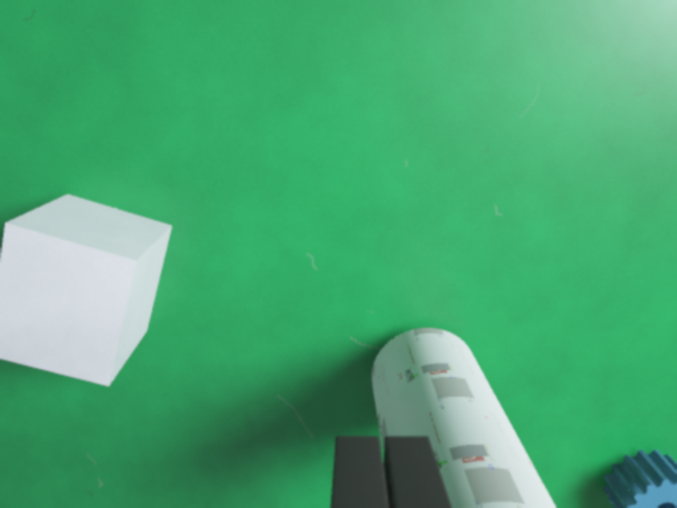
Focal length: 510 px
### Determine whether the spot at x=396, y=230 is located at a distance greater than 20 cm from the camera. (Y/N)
Y

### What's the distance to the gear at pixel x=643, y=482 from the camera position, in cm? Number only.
26.9

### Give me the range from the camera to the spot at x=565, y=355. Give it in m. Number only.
0.264

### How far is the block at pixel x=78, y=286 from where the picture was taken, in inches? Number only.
7.6

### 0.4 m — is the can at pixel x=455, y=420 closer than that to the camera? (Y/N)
Y

